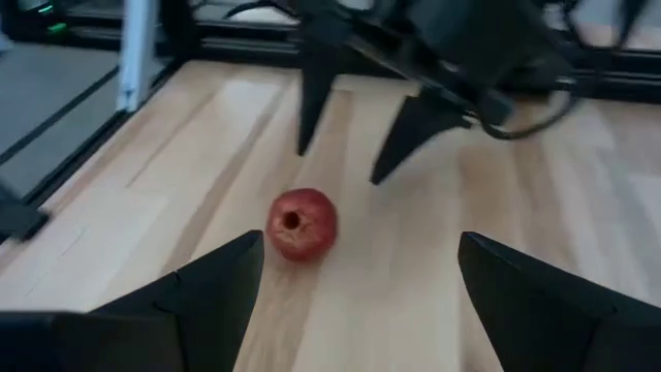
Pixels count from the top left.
(1) Would a 30 millimeters slot accommodate the fruit widthwise? Answer yes or no.
Solution: No
